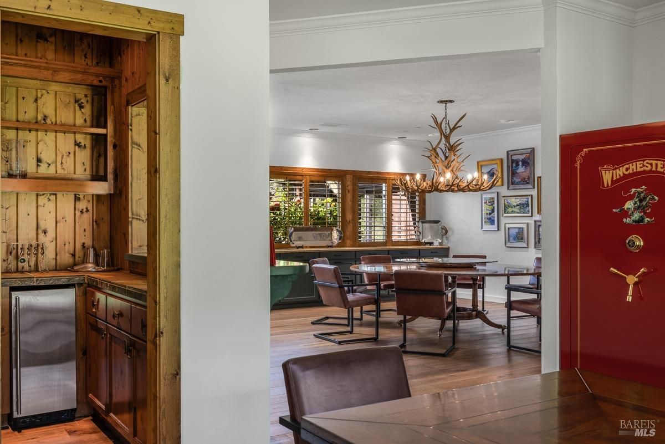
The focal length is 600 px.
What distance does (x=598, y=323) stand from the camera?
128 inches

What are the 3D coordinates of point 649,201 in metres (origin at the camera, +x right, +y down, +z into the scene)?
(1.58, -0.10, 2.99)

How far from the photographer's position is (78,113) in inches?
166

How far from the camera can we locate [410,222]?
1050 cm

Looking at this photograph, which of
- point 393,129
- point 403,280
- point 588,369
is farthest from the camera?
point 393,129

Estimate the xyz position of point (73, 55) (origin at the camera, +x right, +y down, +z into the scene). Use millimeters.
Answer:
(-1769, -1139, 4094)

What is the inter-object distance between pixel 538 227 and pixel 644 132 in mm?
6012

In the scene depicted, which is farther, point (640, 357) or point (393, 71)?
point (393, 71)

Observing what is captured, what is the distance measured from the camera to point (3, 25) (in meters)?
3.93

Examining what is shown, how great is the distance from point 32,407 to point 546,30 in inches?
152

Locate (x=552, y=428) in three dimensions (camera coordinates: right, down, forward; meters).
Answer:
(0.51, 0.47, 1.38)

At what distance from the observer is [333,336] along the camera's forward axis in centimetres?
652

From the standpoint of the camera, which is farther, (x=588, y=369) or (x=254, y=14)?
(x=588, y=369)

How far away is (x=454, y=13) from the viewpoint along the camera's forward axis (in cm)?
384

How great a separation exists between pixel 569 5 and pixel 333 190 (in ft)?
20.5

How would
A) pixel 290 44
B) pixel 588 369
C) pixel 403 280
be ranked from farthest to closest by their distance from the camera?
1. pixel 403 280
2. pixel 290 44
3. pixel 588 369

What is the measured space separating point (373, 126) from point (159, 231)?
6662mm

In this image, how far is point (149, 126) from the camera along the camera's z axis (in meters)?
2.65

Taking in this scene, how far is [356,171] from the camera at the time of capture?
987 centimetres

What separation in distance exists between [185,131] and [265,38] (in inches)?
24.0

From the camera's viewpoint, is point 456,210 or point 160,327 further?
point 456,210

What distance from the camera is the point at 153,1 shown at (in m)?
2.59

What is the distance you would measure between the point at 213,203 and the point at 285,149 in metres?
6.56
